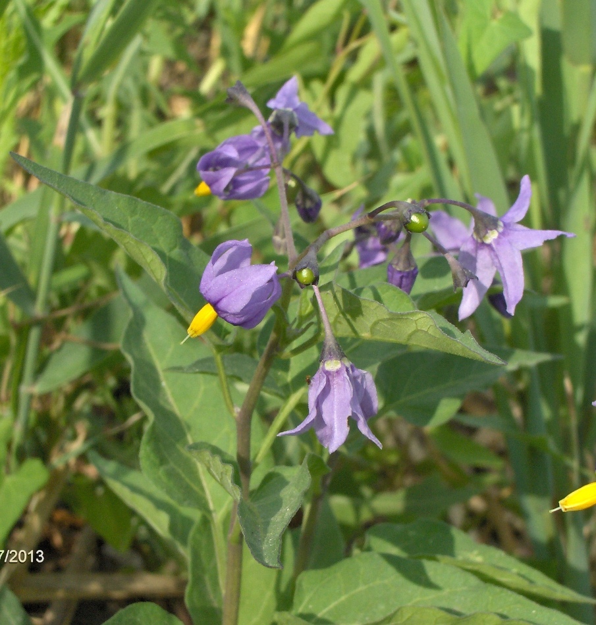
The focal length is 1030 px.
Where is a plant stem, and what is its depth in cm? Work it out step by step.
Position in the image: (42, 289)
Edges: (13, 470), (76, 94)
Apparent span = √((76 − 13)² + (470 − 94)²) = 381 px
Real span ≈ 8.2 cm
Distance = focal length × real span / apparent span = 1030 × 8.2 / 381 = 22.2 cm
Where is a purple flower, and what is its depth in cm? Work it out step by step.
Position in the image: (492, 248)
Edges: (465, 318), (524, 175)
Apparent span = √((524 − 465)² + (318 − 175)²) = 155 px
Real span ≈ 2.4 cm
Distance = focal length × real span / apparent span = 1030 × 2.4 / 155 = 15.9 cm
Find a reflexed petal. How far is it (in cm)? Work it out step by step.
Position in the image: (481, 270)
Edges: (468, 316), (479, 243)
Apparent span = √((479 − 468)² + (316 − 243)²) = 74 px
Real span ≈ 1.2 cm
Distance = focal length × real span / apparent span = 1030 × 1.2 / 74 = 16.7 cm
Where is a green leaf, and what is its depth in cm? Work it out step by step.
Position in the image: (174, 402)
Edges: (123, 274), (204, 511)
Apparent span = √((204 − 123)² + (511 − 274)²) = 250 px
Real span ≈ 4.5 cm
Distance = focal length × real span / apparent span = 1030 × 4.5 / 250 = 18.5 cm
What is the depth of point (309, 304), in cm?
15.4
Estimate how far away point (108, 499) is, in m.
0.235
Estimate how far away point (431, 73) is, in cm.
22.6
